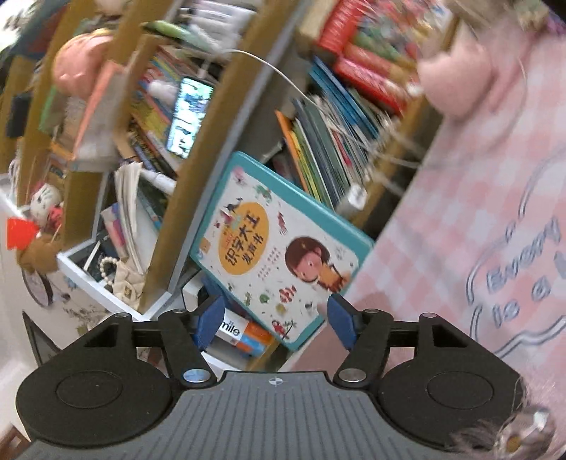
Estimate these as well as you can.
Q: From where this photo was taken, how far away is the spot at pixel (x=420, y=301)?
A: About 206 mm
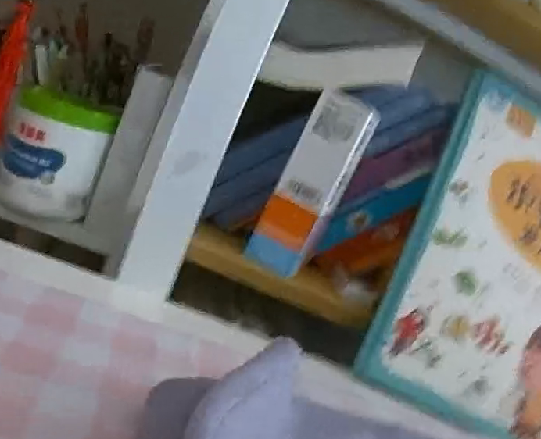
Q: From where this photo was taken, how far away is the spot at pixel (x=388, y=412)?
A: About 405 mm
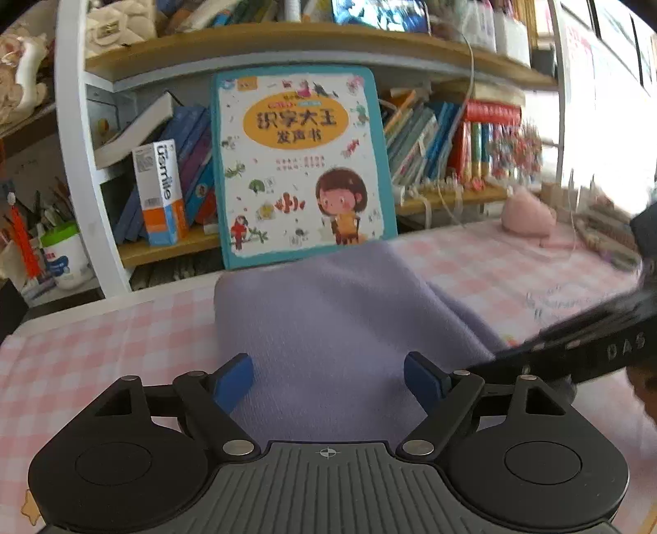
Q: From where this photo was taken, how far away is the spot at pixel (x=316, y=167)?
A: About 398 mm
